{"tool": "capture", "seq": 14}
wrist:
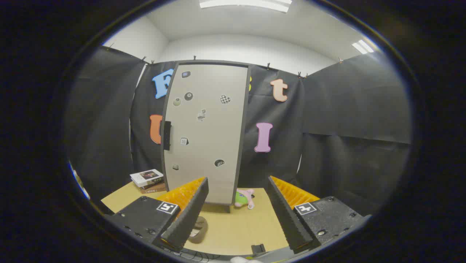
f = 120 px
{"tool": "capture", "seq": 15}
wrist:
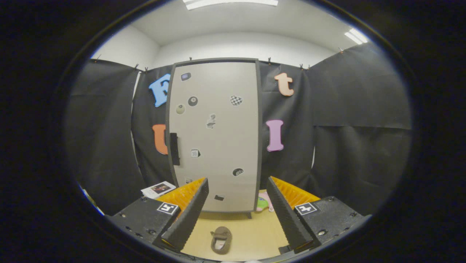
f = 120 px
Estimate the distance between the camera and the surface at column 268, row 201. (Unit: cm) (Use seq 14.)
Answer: Approx. 73.8 cm.
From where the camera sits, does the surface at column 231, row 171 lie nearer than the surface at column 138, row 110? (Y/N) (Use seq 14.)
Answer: Y.
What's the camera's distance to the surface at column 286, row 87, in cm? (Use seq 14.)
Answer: Approx. 109.5 cm.
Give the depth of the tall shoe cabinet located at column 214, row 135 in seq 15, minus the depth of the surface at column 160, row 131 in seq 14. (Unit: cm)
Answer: -49.7 cm.
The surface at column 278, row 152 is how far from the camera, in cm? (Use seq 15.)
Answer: Approx. 105.2 cm.
